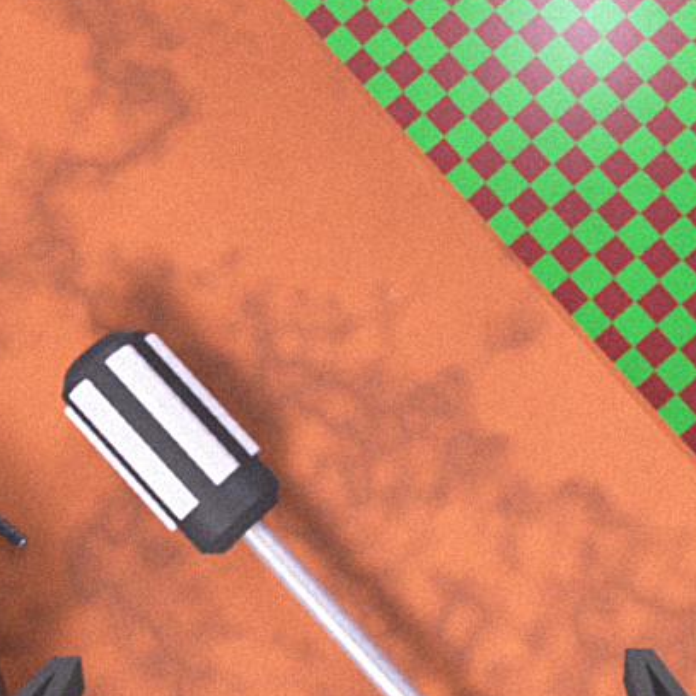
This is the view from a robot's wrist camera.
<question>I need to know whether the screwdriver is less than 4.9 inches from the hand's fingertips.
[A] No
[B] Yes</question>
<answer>B</answer>
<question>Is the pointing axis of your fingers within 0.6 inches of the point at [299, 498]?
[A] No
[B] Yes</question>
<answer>A</answer>
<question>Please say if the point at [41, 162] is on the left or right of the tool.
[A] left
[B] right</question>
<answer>A</answer>
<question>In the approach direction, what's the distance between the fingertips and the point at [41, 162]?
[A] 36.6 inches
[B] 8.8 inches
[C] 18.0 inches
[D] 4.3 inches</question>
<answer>D</answer>
